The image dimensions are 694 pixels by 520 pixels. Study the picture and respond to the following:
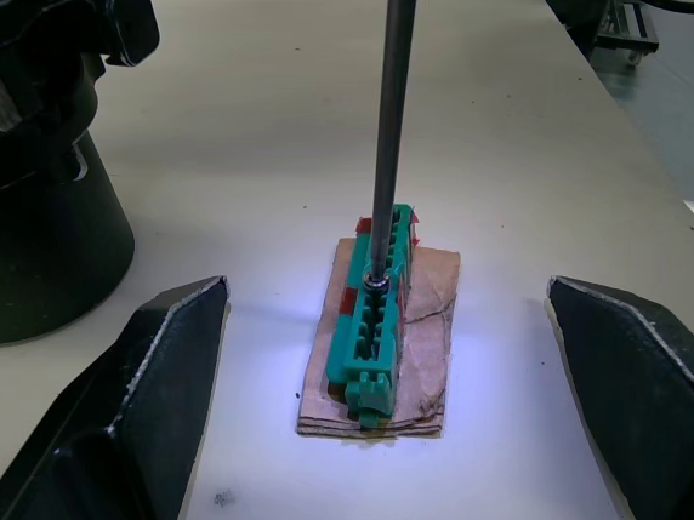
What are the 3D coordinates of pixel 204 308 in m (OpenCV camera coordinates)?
(-0.026, 0.009, 0.088)

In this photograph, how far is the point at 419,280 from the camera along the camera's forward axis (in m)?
0.112

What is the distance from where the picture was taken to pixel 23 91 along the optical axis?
6.9 cm

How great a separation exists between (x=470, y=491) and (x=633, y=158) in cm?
11.9

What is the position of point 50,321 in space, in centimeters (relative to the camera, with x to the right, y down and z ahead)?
(-6.3, 1.3, 10.1)

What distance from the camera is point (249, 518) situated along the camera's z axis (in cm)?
7.9

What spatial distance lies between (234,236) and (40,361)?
0.051m

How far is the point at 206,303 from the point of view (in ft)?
0.293

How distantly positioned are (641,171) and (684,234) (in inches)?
1.11

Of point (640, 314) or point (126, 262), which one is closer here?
point (640, 314)

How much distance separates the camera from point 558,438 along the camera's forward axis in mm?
87

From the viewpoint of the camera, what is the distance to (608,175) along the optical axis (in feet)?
0.460

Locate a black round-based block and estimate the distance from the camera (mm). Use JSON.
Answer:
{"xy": [29, 178], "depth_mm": 83}

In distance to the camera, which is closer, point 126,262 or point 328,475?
point 328,475

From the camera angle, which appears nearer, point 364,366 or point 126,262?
point 364,366

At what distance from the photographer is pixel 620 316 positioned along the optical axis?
7.6 centimetres

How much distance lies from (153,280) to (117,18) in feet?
0.199

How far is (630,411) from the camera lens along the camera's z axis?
7.3 cm
